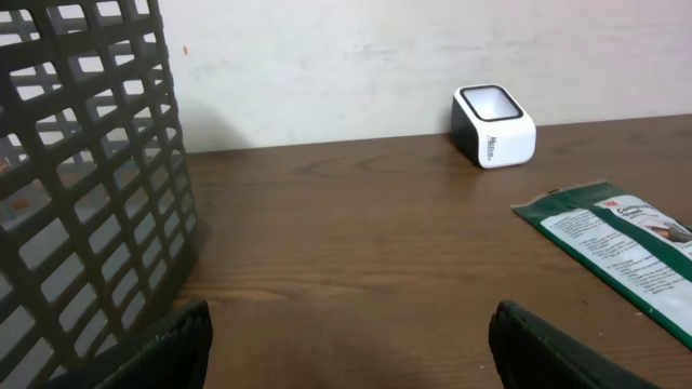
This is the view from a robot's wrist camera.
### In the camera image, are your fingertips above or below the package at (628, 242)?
Below

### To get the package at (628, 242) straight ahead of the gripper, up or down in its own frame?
Down

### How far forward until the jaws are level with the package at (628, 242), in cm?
20.5 cm

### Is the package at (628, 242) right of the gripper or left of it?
Right

